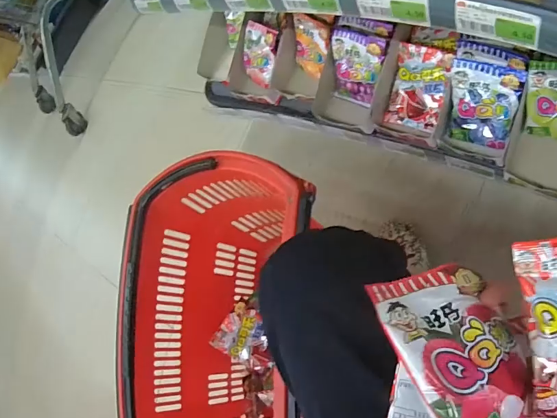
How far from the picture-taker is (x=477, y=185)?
0.728 metres

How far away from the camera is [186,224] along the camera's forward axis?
70.9 centimetres

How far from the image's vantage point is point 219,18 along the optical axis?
32.84 inches

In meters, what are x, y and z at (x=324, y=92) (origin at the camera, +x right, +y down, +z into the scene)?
(0.069, -0.197, 0.702)

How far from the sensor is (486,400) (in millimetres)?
210

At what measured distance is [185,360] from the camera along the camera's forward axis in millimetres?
686

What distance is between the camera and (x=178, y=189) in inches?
26.54

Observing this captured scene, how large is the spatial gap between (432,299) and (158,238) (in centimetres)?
50.4

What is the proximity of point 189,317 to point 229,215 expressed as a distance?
0.617 ft

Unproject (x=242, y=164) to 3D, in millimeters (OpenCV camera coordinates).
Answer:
(-51, -59, 566)

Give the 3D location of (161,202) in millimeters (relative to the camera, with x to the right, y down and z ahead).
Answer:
(-190, -14, 658)

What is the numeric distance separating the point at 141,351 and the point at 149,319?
0.166 ft

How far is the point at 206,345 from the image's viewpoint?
2.369 ft

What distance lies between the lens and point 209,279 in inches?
29.50

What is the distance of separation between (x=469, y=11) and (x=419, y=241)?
0.471 m

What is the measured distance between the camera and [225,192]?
2.196 ft
